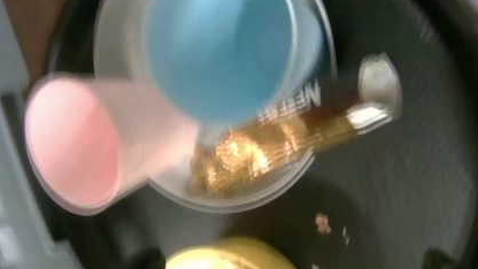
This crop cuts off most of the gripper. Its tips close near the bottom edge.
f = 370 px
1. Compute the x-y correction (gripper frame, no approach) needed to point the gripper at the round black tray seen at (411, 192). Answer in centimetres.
Right: 7 cm and down: 6 cm.
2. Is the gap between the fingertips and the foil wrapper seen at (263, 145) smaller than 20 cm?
Yes.
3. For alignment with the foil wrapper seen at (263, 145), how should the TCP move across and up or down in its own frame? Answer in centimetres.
Left: 2 cm and down: 3 cm.
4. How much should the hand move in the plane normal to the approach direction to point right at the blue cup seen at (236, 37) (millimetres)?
Left: 25 mm and up: 39 mm.
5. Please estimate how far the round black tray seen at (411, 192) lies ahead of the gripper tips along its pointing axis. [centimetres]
12 cm.
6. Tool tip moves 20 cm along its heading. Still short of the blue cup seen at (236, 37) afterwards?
No.
